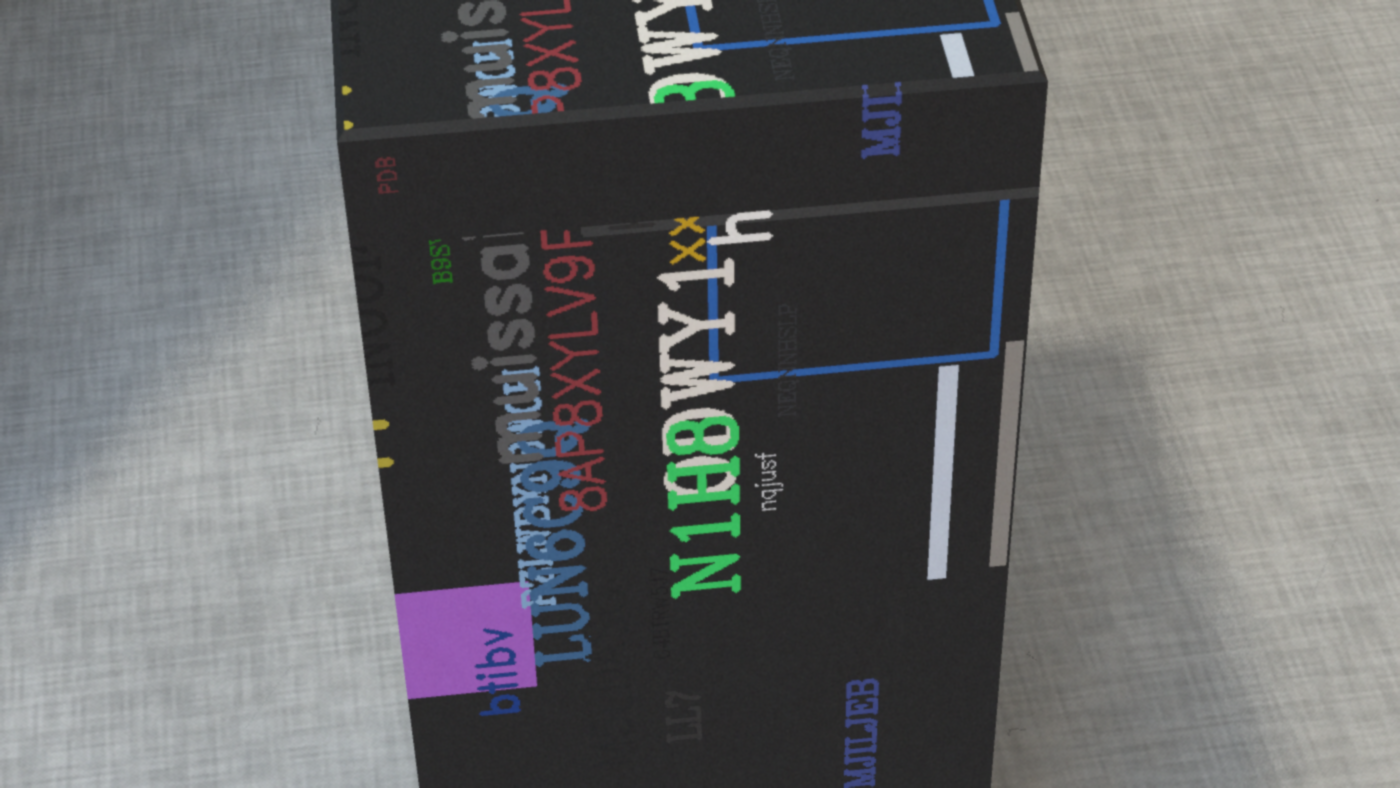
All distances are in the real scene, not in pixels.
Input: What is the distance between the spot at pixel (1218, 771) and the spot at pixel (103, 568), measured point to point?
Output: Just about 18.1 cm.
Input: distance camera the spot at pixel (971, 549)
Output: Maybe 31.5 cm.
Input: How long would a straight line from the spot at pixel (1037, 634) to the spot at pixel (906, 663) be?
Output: I'd say 14.4 cm.
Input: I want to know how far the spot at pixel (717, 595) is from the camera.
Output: It's about 31.5 cm away.
